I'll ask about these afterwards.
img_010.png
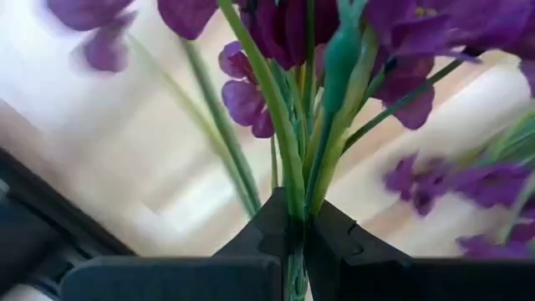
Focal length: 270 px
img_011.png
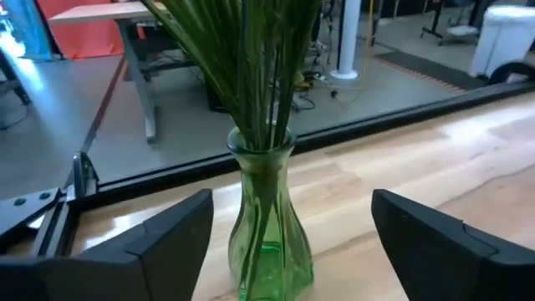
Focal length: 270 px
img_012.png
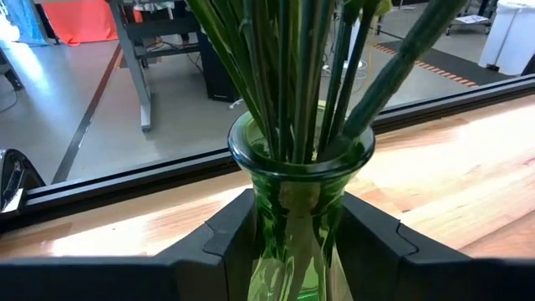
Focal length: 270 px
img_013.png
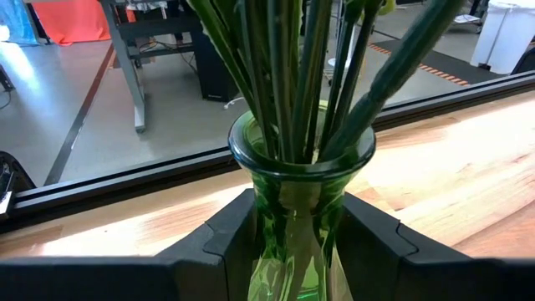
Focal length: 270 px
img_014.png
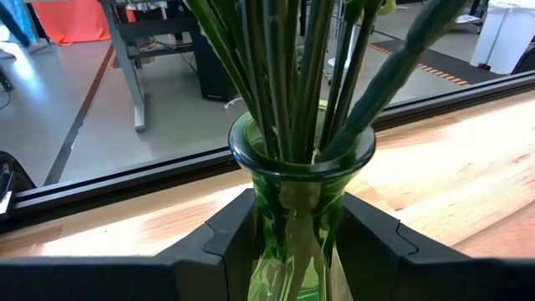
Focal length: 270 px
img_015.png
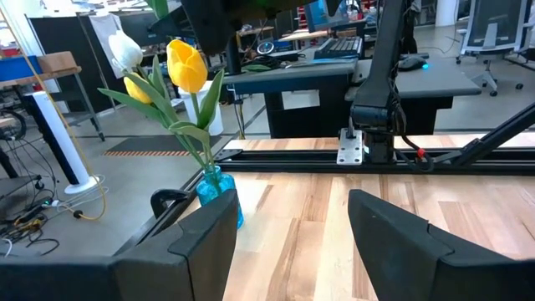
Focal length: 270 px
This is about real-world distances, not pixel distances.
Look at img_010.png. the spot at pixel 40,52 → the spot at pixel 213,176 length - 14.5 cm
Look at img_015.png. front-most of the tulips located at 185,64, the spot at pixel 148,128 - The tulips located at 185,64
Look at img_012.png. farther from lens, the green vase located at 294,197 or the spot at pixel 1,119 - The spot at pixel 1,119
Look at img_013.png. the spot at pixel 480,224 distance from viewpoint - 19.3 cm
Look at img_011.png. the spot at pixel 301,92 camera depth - 263.9 cm
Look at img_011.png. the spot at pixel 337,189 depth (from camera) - 28.6 cm
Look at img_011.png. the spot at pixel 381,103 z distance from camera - 235.0 cm
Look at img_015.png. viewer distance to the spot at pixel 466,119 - 257.6 cm
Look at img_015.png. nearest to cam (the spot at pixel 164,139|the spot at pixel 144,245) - The spot at pixel 144,245
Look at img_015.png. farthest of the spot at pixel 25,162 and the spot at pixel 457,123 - The spot at pixel 25,162
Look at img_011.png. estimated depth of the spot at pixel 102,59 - 384.4 cm
